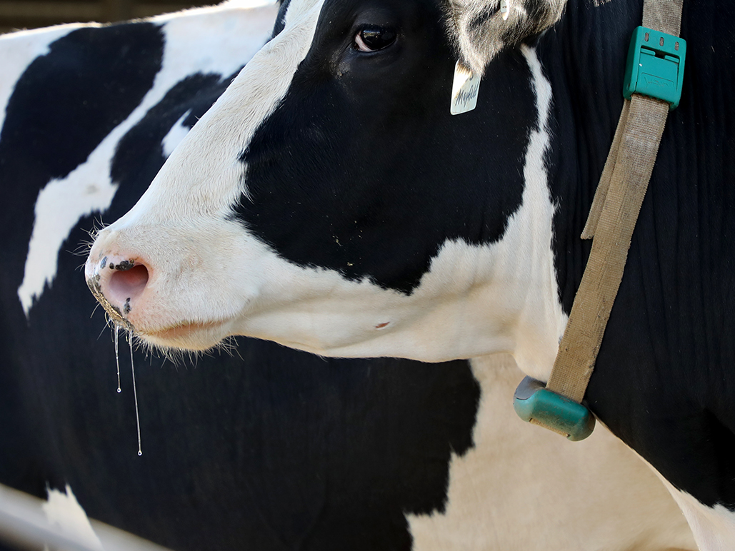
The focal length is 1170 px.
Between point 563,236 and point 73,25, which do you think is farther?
point 73,25

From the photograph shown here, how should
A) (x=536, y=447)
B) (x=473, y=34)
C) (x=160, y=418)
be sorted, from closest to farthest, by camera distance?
(x=473, y=34), (x=536, y=447), (x=160, y=418)

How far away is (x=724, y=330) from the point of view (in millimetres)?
1694

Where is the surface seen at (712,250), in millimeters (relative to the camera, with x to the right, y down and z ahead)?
(501, -37, 1695)

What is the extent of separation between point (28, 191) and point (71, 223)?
0.20 meters

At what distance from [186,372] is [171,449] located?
182mm

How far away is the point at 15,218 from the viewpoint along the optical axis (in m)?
2.78

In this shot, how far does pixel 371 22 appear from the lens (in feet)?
5.36

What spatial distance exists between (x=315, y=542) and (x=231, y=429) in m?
0.27

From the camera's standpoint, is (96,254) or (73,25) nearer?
(96,254)

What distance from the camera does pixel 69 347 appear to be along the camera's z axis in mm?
2578

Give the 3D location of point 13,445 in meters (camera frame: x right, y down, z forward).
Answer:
(-0.82, 0.39, 2.76)

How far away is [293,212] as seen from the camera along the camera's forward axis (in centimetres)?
168

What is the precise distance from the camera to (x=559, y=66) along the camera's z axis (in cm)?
172

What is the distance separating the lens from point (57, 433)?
2640 millimetres

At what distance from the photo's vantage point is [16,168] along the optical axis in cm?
282

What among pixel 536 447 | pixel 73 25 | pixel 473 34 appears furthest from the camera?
pixel 73 25

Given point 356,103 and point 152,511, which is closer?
point 356,103

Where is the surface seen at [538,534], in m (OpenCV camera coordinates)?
(0.30, 0.46, 2.11)

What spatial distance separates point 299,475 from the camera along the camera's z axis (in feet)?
7.42

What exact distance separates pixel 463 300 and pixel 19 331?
4.38 feet

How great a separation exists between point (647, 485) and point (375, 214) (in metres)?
0.72

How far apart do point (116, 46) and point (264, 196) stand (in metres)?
1.37
